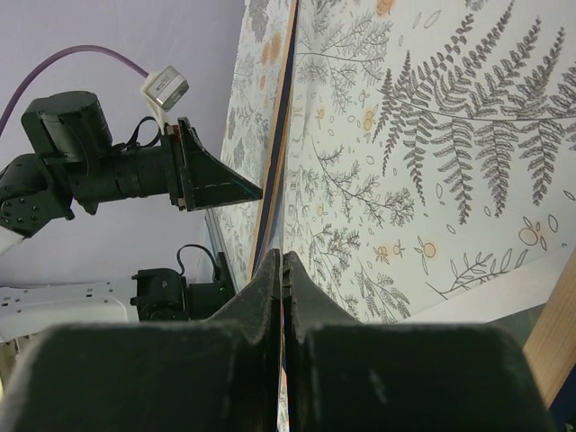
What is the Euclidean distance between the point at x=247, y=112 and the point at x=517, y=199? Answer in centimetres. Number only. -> 47
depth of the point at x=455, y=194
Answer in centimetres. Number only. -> 18
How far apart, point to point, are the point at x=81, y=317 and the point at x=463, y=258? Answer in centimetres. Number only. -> 53
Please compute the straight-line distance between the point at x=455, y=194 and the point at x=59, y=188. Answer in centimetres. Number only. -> 38
